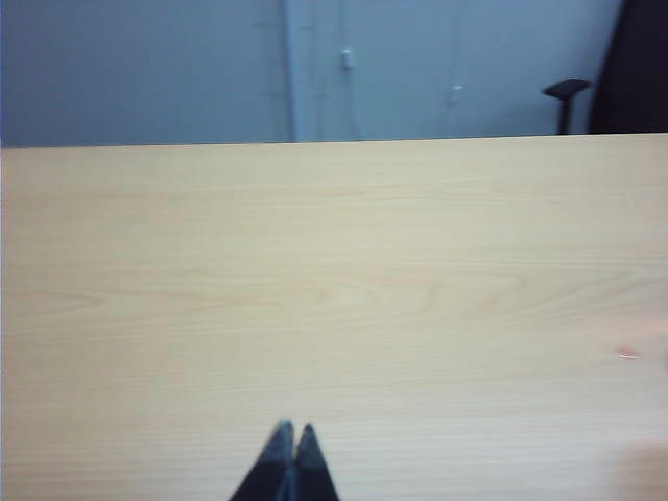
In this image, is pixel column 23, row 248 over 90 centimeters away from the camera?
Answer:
Nope.
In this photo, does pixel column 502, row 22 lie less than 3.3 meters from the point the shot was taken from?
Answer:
Yep.
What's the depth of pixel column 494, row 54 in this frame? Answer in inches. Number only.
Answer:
69.5
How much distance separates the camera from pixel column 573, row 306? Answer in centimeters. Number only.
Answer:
36.7
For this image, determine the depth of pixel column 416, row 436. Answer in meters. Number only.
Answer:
0.267
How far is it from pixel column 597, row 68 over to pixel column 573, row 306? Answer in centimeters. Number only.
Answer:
180.4
